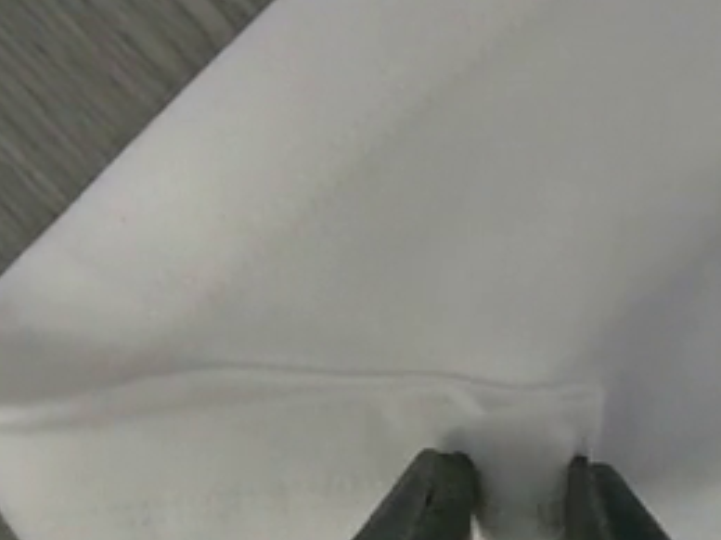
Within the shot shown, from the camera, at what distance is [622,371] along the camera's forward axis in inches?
5.56

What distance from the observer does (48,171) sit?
155 mm

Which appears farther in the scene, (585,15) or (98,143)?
(98,143)

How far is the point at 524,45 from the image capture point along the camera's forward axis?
0.437 ft

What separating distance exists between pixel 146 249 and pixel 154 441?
1.07 inches

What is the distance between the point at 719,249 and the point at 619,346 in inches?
0.72

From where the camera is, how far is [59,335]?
157 mm

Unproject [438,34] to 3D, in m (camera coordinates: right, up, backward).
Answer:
(0.010, 0.028, -0.135)

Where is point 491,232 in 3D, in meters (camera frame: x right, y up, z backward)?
(0.017, 0.005, -0.140)

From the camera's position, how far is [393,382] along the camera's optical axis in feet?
0.486

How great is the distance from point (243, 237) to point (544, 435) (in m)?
0.047

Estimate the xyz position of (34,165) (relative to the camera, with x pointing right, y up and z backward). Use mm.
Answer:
(-42, 14, -155)

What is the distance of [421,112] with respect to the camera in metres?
0.139

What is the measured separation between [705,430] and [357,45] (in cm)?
6.7

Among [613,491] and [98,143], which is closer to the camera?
[613,491]

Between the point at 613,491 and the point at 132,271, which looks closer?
the point at 613,491

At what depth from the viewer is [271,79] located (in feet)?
0.468

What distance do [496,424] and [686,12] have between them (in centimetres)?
5.8

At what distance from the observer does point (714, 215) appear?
0.133 meters

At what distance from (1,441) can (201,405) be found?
2.9cm

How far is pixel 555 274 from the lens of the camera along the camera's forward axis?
5.50 inches
